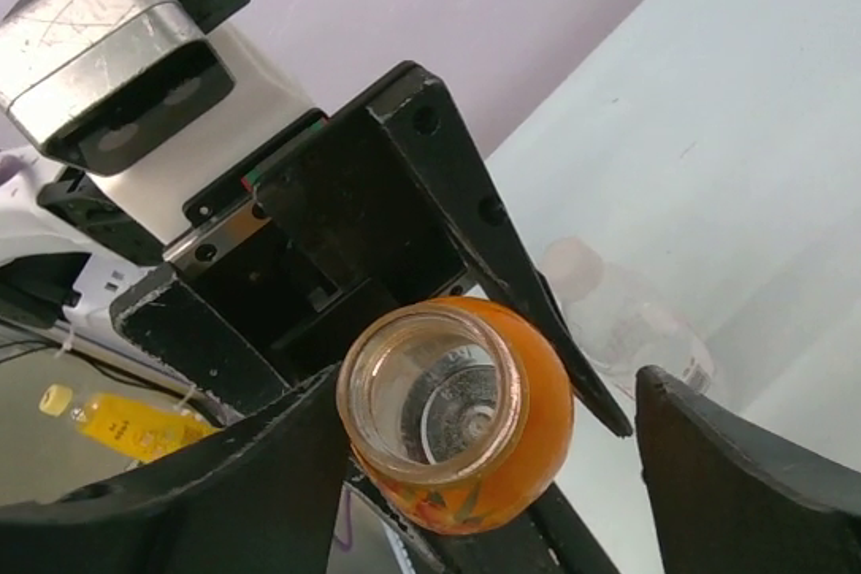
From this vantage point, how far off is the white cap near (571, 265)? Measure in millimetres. Its depth is about 334 mm.
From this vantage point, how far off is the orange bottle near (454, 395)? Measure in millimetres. Its depth is about 134 mm.
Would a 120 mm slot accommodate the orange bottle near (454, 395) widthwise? yep
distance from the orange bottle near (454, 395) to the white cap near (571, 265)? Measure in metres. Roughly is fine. 0.21 m
